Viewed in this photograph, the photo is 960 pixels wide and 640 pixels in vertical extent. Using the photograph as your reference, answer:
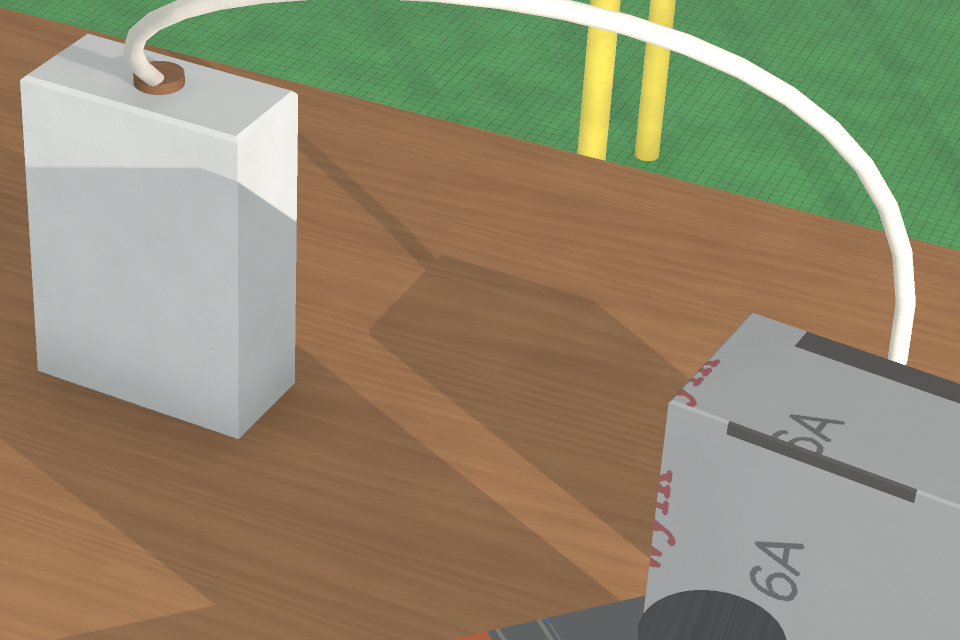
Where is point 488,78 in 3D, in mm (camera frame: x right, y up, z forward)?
(10, 295, 2844)

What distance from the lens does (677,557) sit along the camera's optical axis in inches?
28.51

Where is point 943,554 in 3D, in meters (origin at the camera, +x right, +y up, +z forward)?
(0.134, -0.068, 0.671)

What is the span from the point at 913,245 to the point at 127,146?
1.439 ft

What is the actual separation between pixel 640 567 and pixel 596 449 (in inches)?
3.28

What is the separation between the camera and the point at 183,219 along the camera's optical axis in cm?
98.2

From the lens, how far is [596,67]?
2.216m

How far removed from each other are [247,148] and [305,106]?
34.2cm

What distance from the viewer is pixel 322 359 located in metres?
1.090

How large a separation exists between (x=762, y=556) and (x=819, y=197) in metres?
1.970

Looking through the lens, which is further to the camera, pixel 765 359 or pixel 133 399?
pixel 133 399

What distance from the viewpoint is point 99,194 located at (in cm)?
99.7

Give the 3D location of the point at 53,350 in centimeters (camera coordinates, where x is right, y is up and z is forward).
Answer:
(-19.3, -1.4, 105.6)

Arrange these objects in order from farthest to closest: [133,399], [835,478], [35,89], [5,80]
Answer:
1. [5,80]
2. [133,399]
3. [35,89]
4. [835,478]

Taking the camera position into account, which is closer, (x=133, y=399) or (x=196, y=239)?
(x=196, y=239)

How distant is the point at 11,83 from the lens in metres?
1.301

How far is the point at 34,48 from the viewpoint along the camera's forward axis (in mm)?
1338

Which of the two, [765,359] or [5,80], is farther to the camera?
[5,80]

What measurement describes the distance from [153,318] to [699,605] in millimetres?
579

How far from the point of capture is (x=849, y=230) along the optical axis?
3.987 feet

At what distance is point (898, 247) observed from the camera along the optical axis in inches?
34.63

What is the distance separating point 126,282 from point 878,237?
16.21 inches

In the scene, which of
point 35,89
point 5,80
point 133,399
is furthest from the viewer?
point 5,80
